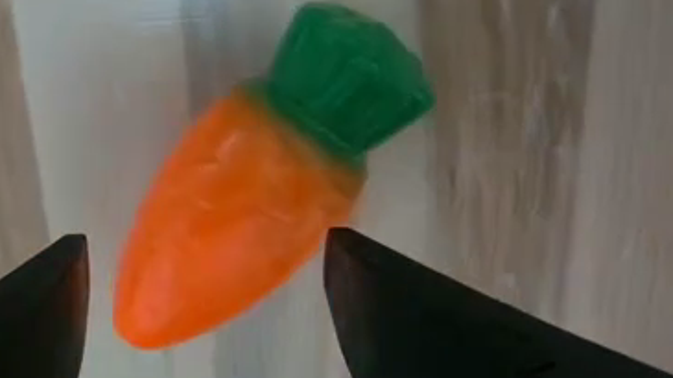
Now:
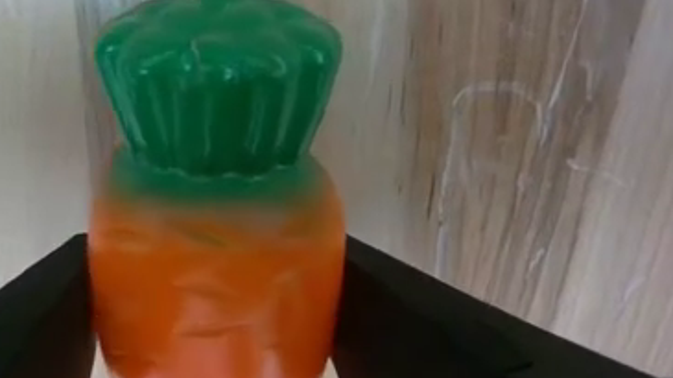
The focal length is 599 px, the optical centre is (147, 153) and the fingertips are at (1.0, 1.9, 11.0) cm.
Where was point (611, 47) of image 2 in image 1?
[572, 64]
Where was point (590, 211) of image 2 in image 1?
[580, 191]
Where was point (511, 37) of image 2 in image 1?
[498, 59]
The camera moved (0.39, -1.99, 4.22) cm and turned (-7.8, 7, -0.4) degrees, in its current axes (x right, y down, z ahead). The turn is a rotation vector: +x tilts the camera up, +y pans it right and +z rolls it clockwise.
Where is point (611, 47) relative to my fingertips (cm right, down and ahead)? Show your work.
In image 1: (572, 64)
Lens distortion: small
Corrected for the turn = (572, 64) rotated by (7.8, -7, 0.4) degrees = (481, -9)
Parallax in x = 481 − 611 = -130 px
Pixels from centre = 481 − 147 = 334 px
Depth = (focal length × move right − pixels from centre × move ahead) ÷ parallax = (599 × 0.39 − 334 × 4.22) ÷ (-130) = (233.61 − 1409.48) ÷ (-130) = -1175.87 ÷ (-130) = 9.0 cm
Right of the camera = (x − centre x) × depth ÷ focal length = (611 − 147) × 9.0 ÷ 599 = 7.0 cm
Down from the camera = (y − centre y) × depth ÷ focal length = (47 − 153) × 9.0 ÷ 599 = -1.6 cm
From the fingertips = (right, down, depth) − fingertips = (7.0, -1.6, 9.0) − (1.0, 1.9, 11.0) = (6.0, -3.5, -2.0) cm
Between the fingers? no
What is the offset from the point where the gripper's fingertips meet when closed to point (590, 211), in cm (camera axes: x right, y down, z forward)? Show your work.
In image 1: (580, 191)
Lens distortion: small
Corrected for the turn = (580, 191) rotated by (7.8, -7, 0.4) degrees = (477, 112)
Parallax in x = 477 − 590 = -113 px
Pixels from centre = 477 − 147 = 330 px
Depth = (focal length × move right − pixels from centre × move ahead) ÷ parallax = (599 × 0.39 − 330 × 4.22) ÷ (-113) = (233.61 − 1392.6) ÷ (-113) = -1158.99 ÷ (-113) = 10.3 cm
Right of the camera = (x − centre x) × depth ÷ focal length = (590 − 147) × 10.3 ÷ 599 = 7.6 cm
Down from the camera = (y − centre y) × depth ÷ focal length = (211 − 153) × 10.3 ÷ 599 = 1.0 cm
From the fingertips = (right, down, depth) − fingertips = (7.6, 1.0, 10.3) − (1.0, 1.9, 11.0) = (6.6, -0.9, -0.7) cm
Between the fingers? no
